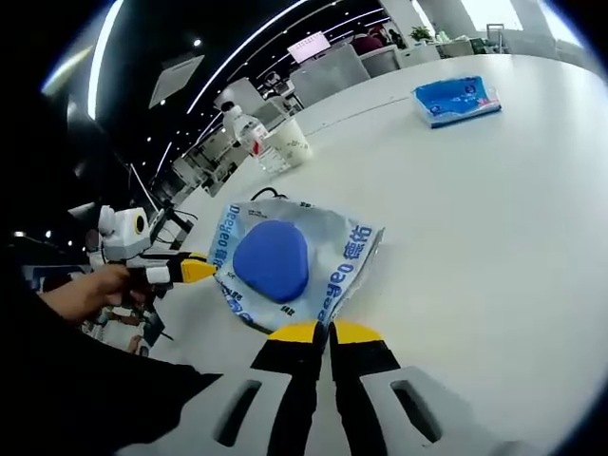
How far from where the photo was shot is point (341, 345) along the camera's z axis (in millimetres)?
81

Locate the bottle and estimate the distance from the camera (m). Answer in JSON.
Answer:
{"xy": [249, 134], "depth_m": 0.359}

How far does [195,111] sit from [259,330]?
19.554 ft

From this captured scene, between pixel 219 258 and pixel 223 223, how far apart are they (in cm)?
4.8

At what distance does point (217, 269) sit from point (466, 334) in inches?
10.92

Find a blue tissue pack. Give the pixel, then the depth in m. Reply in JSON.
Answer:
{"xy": [456, 99], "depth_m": 0.203}

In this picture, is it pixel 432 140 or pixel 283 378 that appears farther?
pixel 432 140

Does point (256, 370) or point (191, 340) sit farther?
point (191, 340)

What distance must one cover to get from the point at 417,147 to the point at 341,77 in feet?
3.373

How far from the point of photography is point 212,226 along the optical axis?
1.630 feet

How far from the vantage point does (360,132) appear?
0.349 m

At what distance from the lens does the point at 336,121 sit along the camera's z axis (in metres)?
0.485

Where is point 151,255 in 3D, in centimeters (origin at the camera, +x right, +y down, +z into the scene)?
(-24.8, 3.4, 22.0)

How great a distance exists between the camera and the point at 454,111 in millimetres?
199

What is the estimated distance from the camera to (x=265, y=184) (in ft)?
1.451

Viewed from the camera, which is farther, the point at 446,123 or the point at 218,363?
the point at 446,123

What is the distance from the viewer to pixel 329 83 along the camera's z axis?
0.943m

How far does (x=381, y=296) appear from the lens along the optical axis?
13.8 cm

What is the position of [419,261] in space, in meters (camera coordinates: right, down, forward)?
(0.075, 0.022, 0.138)
